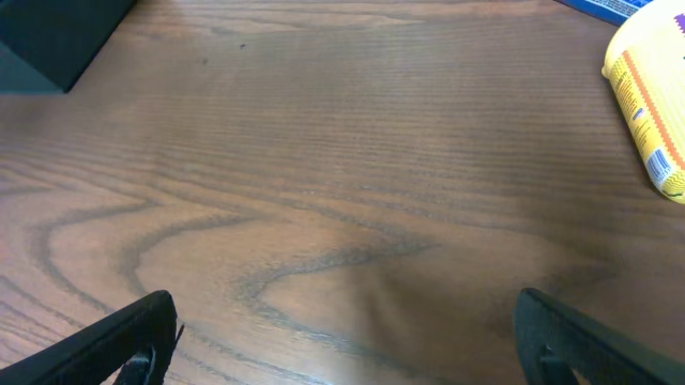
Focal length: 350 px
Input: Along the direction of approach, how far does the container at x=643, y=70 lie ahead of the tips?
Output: It's 100 millimeters.
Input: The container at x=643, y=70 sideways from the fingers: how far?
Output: From here, 143 millimeters right.
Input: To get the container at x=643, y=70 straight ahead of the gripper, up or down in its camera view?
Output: Up, toward the container at x=643, y=70.
